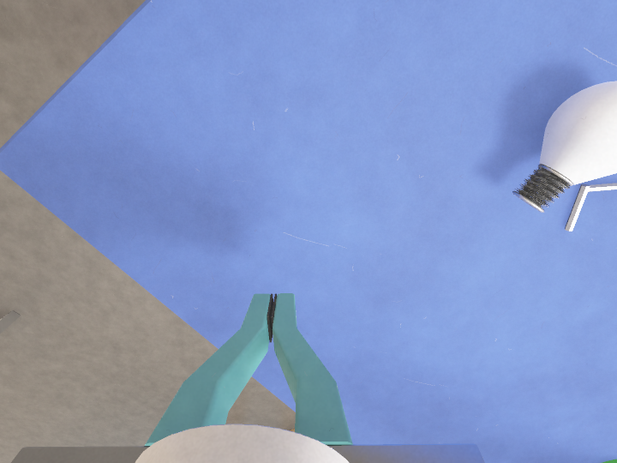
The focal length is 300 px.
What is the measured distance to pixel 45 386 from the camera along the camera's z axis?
1.723m

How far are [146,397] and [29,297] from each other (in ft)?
2.764

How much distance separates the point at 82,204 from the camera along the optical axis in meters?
0.166

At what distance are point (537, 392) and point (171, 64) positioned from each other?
35.0 cm

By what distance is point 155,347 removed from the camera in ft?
5.180

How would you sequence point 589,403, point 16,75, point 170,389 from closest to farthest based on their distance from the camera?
point 589,403
point 16,75
point 170,389

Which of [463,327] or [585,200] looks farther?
[463,327]

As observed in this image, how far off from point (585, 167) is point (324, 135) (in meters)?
0.113

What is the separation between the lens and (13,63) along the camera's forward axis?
945 mm

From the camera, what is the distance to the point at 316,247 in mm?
181

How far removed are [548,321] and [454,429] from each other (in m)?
0.141

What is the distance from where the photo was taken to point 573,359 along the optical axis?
0.234 meters

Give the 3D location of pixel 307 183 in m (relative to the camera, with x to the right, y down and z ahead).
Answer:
(-0.001, -0.025, 0.162)

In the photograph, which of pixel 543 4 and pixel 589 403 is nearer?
pixel 543 4

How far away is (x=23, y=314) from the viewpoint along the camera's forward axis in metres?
1.454

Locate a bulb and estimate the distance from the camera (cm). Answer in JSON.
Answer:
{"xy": [575, 145], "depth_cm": 12.5}

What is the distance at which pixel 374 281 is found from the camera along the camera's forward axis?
0.194 metres

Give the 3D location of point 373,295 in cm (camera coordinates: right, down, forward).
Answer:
(4.3, 4.2, 20.0)
